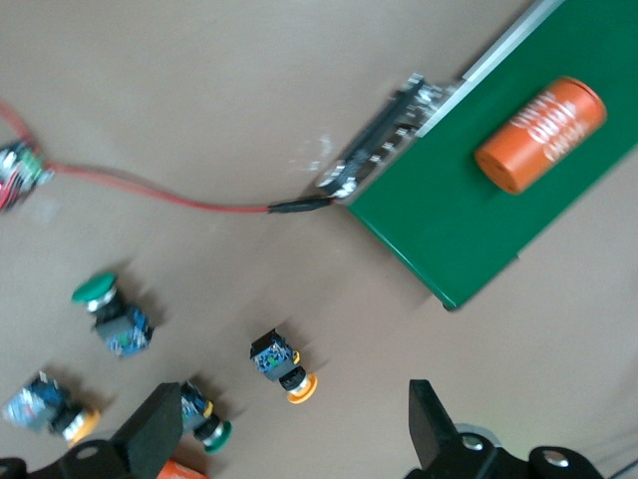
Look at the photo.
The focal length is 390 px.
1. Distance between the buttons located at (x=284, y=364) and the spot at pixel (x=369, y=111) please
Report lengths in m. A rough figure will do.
I'd say 0.27 metres.
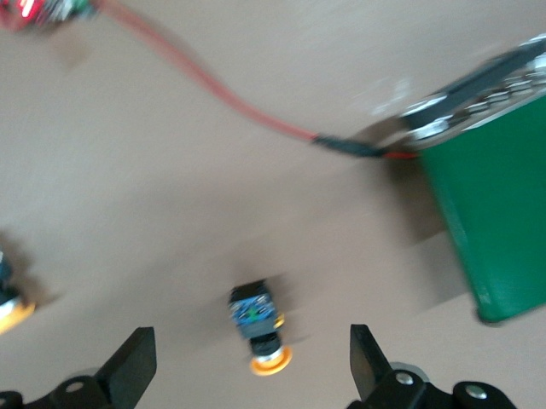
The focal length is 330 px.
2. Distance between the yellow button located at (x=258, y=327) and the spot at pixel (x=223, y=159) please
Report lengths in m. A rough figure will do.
I'd say 0.15 metres.
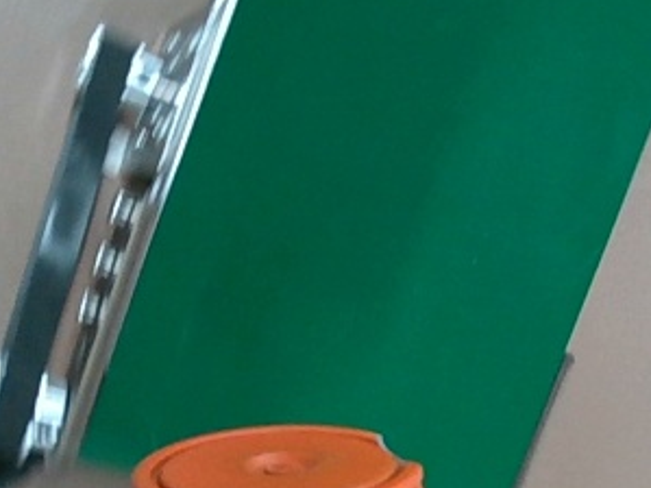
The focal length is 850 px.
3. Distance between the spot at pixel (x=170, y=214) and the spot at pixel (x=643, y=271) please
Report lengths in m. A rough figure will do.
I'd say 0.25 metres.
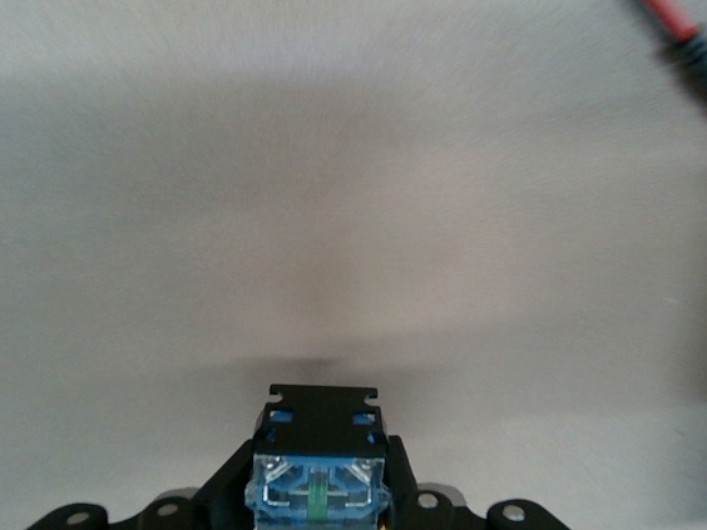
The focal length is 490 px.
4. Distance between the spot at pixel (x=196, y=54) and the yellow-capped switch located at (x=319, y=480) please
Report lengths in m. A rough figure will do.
I'd say 0.11 metres.
